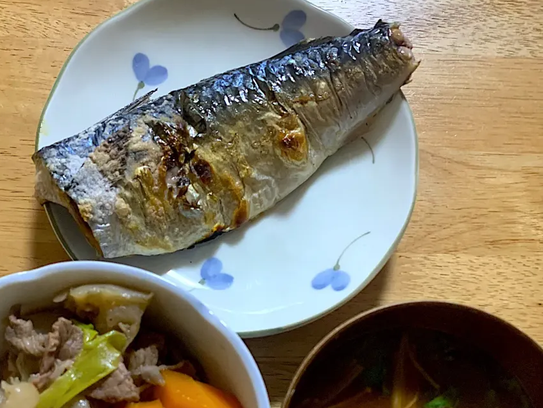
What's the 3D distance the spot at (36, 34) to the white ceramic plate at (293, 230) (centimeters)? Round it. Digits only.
15
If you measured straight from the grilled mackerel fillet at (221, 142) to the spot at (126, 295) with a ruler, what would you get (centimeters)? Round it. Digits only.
13
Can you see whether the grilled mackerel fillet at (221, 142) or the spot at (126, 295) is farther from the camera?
grilled mackerel fillet at (221, 142)
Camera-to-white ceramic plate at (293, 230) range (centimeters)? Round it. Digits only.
45
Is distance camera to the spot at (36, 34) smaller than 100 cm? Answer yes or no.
Yes
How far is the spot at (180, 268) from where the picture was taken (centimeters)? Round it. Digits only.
44
